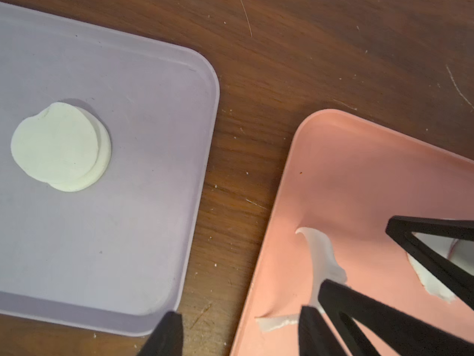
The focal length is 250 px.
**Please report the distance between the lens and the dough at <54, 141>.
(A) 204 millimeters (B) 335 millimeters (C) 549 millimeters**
A

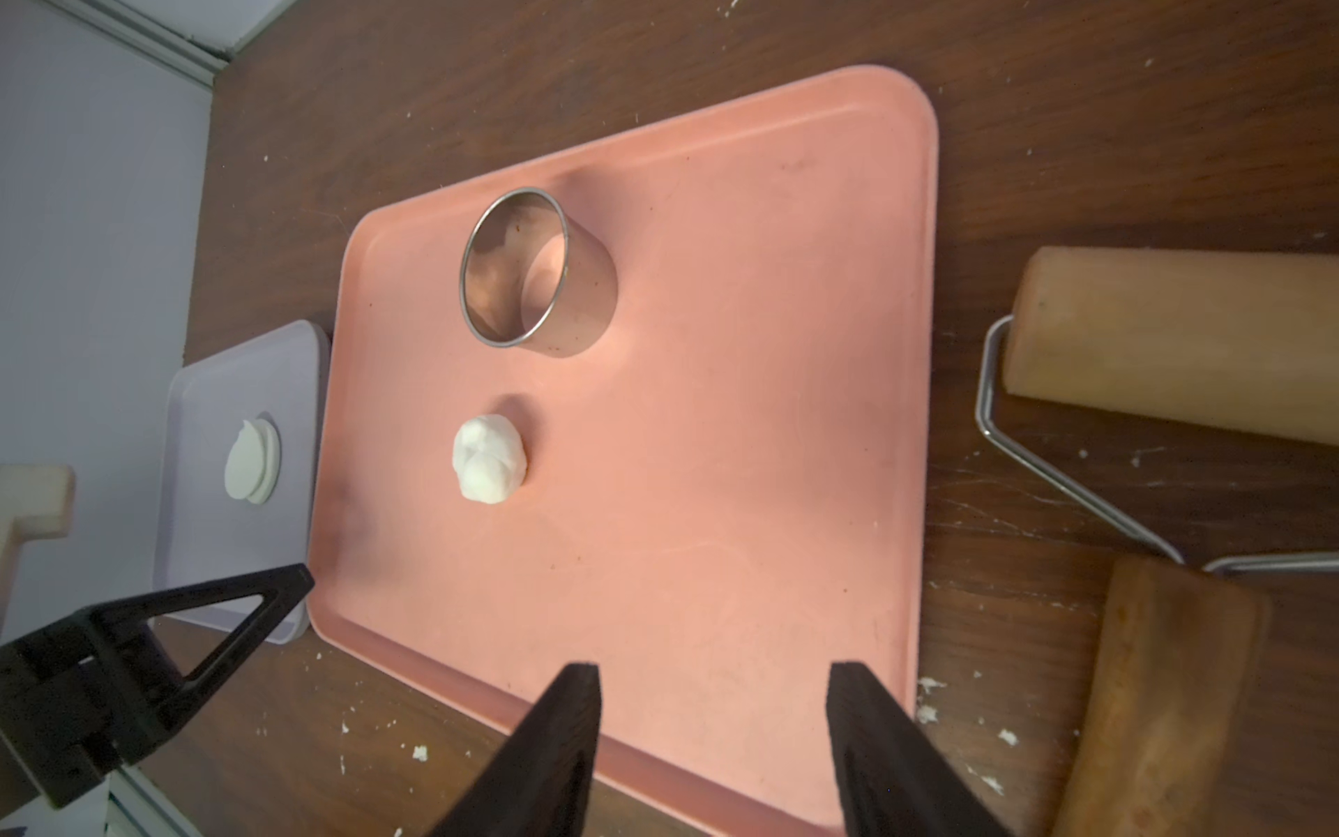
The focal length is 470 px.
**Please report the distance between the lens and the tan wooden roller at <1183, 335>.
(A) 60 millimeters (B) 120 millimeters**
B

